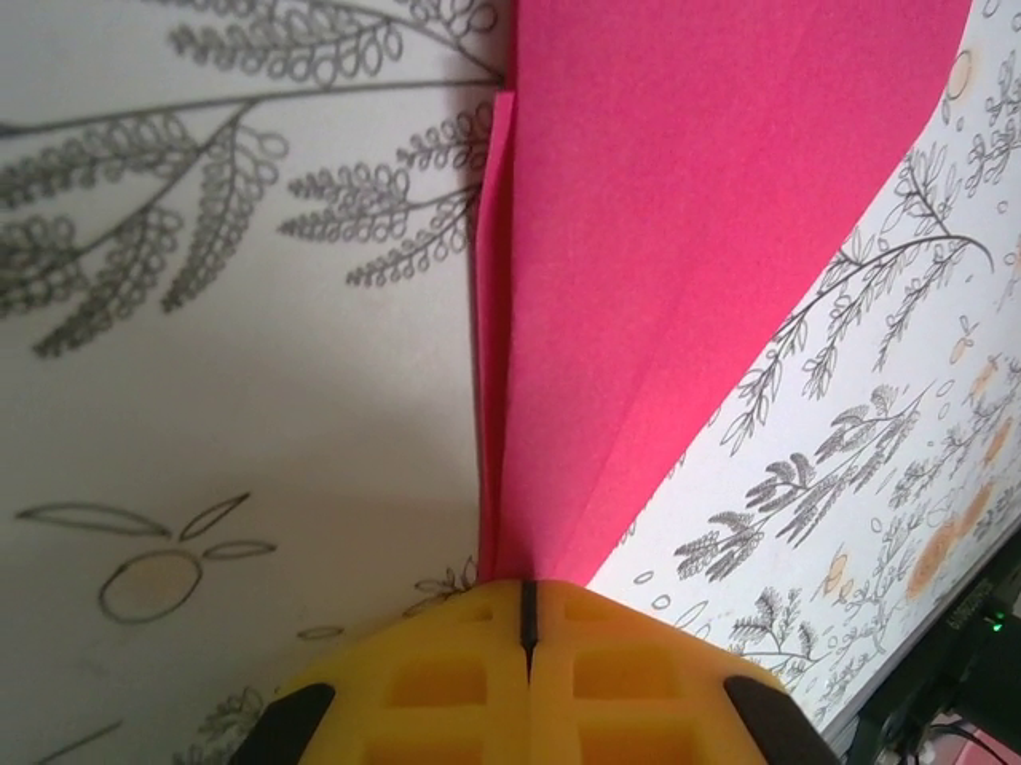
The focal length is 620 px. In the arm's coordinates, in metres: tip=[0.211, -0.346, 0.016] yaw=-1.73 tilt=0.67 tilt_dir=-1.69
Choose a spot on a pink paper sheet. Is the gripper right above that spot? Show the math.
Pink paper sheet: at (699, 150)
Where the gripper would land: (516, 600)
Gap right in the picture ≈ 0.024 m
Gap up in the picture ≈ 0.064 m
Picture right, in the arm's axes = (cos(yaw), sin(yaw)) = (cos(-1.73), sin(-1.73)) = (-0.159, -0.987)
Picture up, in the arm's axes = (-sin(yaw), cos(yaw)) = (0.987, -0.159)
Move = gap right × picture right + gap up × picture up = 0.024 × (-0.159, -0.987) + 0.064 × (0.987, -0.159) = (0.059, -0.034) m
New position = tip + move = (0.211, -0.346) + (0.059, -0.034) = (0.270, -0.380) m
Length of the move = √(0.059² + (-0.034)²) = 0.068 m
Lined up (within 0.02 m)? 0.068 ≥ 0.02, so no
